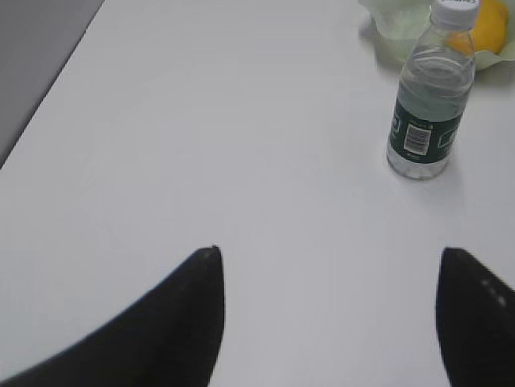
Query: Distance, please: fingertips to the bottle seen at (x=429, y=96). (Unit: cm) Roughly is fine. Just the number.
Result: 29
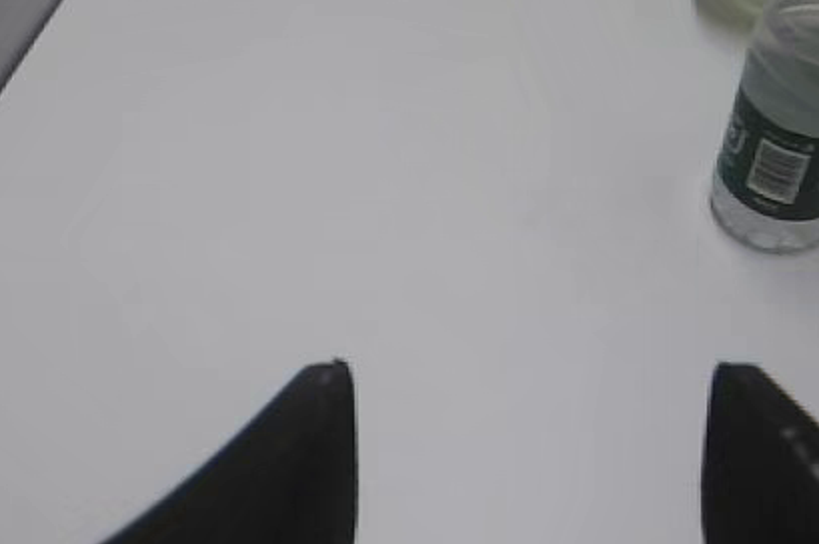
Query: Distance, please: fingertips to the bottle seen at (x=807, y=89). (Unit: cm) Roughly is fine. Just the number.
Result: 30
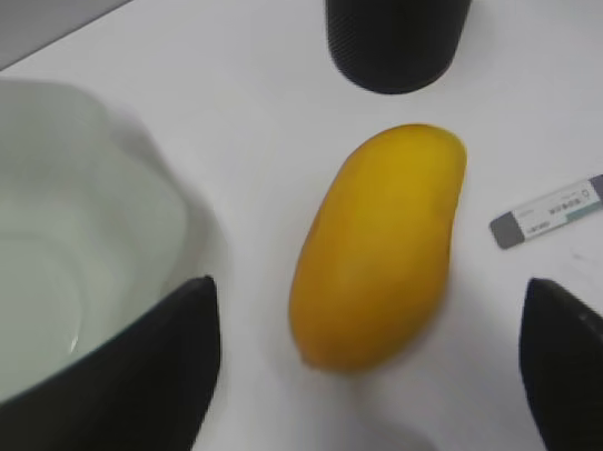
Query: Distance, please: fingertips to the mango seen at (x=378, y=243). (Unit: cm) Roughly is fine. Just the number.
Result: 10
